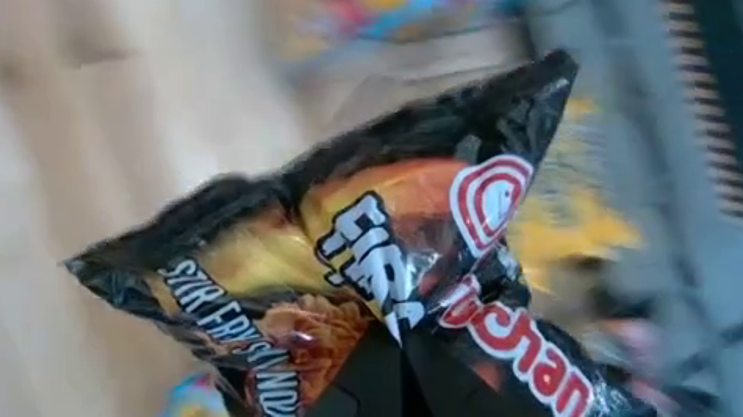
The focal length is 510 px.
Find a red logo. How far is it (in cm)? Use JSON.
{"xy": [490, 185], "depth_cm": 10.5}
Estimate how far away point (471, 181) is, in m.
0.104
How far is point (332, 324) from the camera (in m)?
0.109
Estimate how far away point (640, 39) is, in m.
0.424
